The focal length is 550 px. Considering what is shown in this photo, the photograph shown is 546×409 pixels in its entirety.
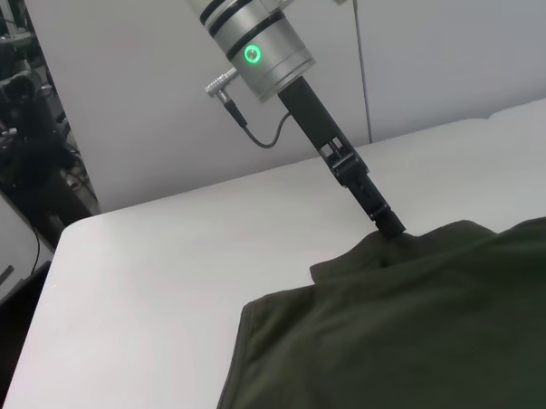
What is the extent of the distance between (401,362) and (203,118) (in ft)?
1.529

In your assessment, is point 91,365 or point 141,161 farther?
point 141,161

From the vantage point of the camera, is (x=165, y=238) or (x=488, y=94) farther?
(x=488, y=94)

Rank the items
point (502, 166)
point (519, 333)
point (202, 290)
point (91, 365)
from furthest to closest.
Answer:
1. point (502, 166)
2. point (202, 290)
3. point (91, 365)
4. point (519, 333)

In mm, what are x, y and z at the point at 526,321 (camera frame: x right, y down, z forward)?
(174, 80, 378)

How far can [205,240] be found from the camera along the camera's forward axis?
60.0 cm

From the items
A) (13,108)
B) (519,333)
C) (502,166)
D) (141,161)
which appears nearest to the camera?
(519,333)

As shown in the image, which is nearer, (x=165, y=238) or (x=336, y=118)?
(x=165, y=238)

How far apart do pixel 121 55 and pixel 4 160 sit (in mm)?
806

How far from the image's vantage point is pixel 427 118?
79.6cm

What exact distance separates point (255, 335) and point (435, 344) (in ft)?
0.425

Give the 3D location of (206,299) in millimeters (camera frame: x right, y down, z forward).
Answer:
(-59, 86, 493)

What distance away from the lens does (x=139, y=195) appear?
764mm

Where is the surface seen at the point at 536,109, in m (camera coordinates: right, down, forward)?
(0.361, -0.131, 0.759)

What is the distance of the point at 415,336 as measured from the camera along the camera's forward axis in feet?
1.266

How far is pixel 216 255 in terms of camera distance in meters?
0.563

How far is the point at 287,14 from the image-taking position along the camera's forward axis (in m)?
0.708

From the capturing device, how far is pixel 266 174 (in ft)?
2.434

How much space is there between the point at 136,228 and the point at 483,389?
449mm

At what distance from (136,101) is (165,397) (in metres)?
0.430

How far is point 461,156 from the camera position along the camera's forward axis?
2.171ft

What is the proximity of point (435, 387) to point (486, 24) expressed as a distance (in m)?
0.580

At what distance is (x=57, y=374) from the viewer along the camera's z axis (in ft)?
1.438
